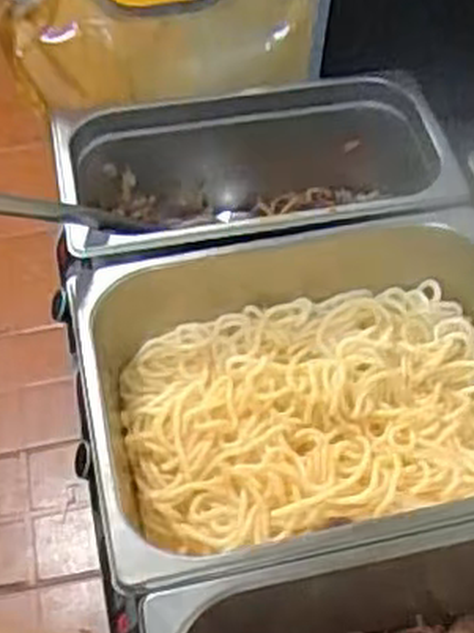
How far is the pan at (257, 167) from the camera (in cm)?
77.9
